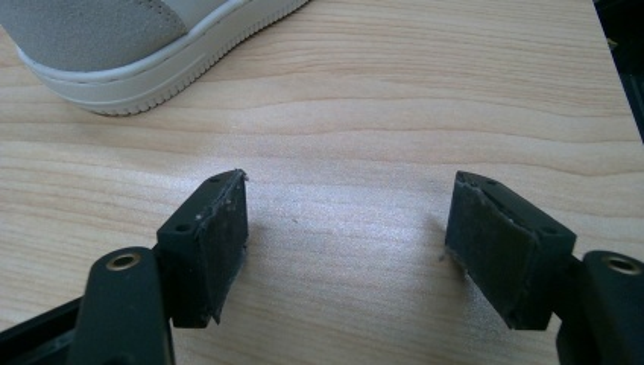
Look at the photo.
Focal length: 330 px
What's the camera's distance to pixel (x=424, y=44) (centimeters)? Return JSON.

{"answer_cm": 14.9}

what is distance between pixel (x=260, y=133) and pixel (x=424, y=44)
[centimeters] Return JSON.

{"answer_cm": 8.6}

Seen from the camera, which is farther off, pixel (x=564, y=265) or pixel (x=242, y=233)? Return JSON.

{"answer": "pixel (x=242, y=233)"}

Tell me the distance from the viewpoint to pixel (x=32, y=285). [centimeters] Return JSON.

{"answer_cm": 9.7}

distance pixel (x=88, y=46) and pixel (x=564, y=265)
[centimeters] Return JSON.

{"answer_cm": 13.8}

